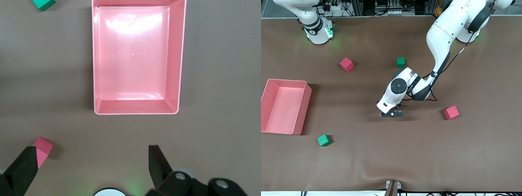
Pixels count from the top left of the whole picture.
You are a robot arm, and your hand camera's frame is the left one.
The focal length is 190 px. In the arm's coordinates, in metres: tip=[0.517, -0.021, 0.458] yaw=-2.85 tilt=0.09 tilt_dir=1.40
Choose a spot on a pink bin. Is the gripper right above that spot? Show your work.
Pink bin: at (177, 58)
Going straight down, the gripper lands at: (106, 69)
Gap right in the picture ~ 0.203 m
Gap up in the picture ~ 0.038 m
Picture right, in the arm's axes = (cos(yaw), sin(yaw)) = (cos(-2.85), sin(-2.85)) = (-0.958, -0.287)
Picture up, in the arm's axes = (-sin(yaw), cos(yaw)) = (0.287, -0.958)
Move = gap right * picture right + gap up * picture up = 0.203 * (-0.958, -0.287) + 0.038 * (0.287, -0.958) = (-0.184, -0.095) m
Goal = tip + move = (0.517, -0.021) + (-0.184, -0.095) = (0.333, -0.116) m
Distance to move = sqrt((-0.184)**2 + (-0.095)**2) = 0.207 m
Lined up (within 0.02 m)? 0.207 >= 0.02, so no
